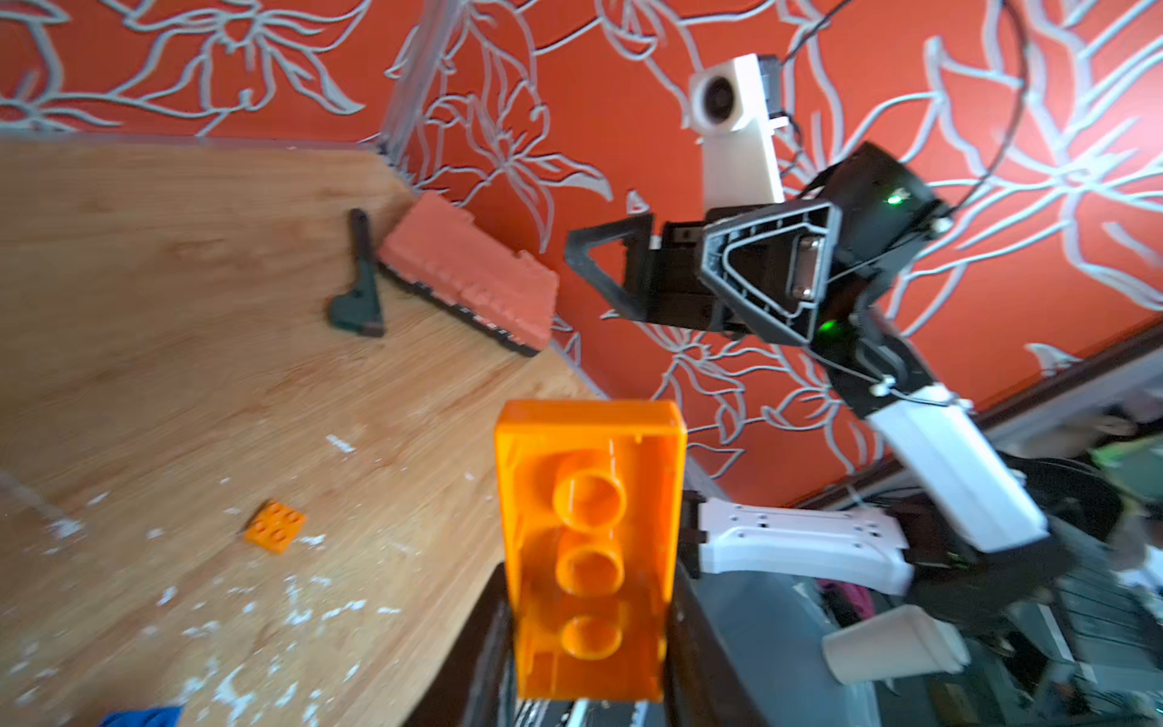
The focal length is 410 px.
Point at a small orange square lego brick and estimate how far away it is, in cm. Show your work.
Pixel: (276, 523)
Edges: (255, 516), (294, 538)
Size in pixels = sqrt((294 - 255)^2 + (538 - 516)^2) = 45 px
Real size ≈ 3.5 cm
Distance = focal length * real size / size in pixels = 410 * 3.5 / 45 = 31.9 cm
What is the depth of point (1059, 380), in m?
0.551
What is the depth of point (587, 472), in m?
0.070
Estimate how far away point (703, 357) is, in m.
0.737
